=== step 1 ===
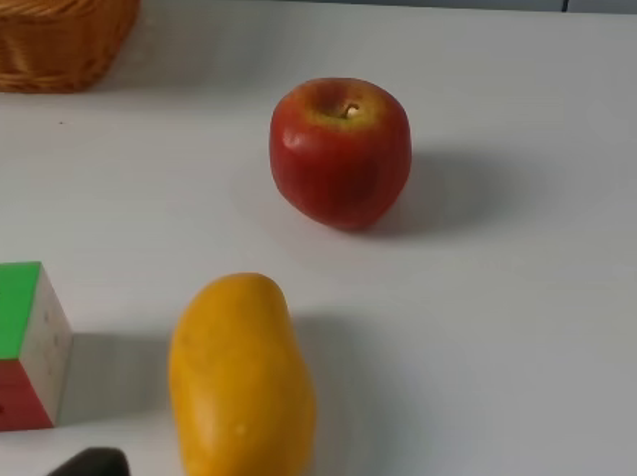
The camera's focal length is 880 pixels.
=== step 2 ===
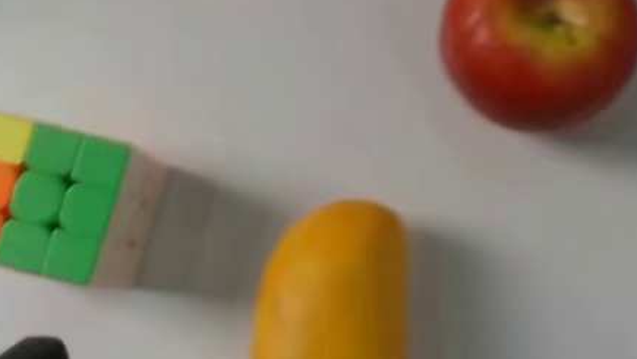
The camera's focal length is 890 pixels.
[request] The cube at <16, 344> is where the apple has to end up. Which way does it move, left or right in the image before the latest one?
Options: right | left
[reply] left
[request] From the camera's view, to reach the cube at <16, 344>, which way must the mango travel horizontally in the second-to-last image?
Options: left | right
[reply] left
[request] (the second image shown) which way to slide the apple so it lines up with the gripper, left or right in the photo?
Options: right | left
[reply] left
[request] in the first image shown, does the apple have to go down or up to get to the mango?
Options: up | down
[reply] down
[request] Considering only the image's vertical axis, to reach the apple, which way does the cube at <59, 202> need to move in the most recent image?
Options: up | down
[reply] up
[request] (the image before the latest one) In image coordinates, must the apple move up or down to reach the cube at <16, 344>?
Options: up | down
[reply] down
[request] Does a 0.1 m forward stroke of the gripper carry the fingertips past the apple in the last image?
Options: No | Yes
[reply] No
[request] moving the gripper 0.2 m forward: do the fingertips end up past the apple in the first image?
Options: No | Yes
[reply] No
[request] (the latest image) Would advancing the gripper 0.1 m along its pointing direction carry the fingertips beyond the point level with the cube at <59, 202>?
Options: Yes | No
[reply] No
